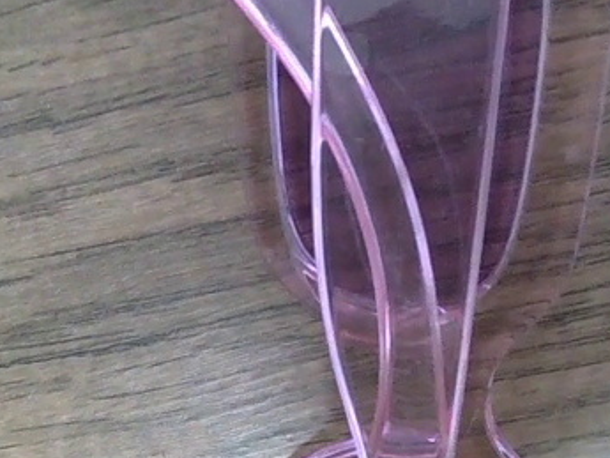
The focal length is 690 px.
Query: What's the depth to pixel (211, 46)? Give it in centimeters. Leave out the unit.
Result: 9.4
Query: Estimate the camera's range to pixel (283, 285). Give it in centimeters. Leave out the unit.
Result: 9.8
Query: For this image, determine the depth of pixel (527, 340). Give it in centimeters. Leave out the unit.
Result: 9.3
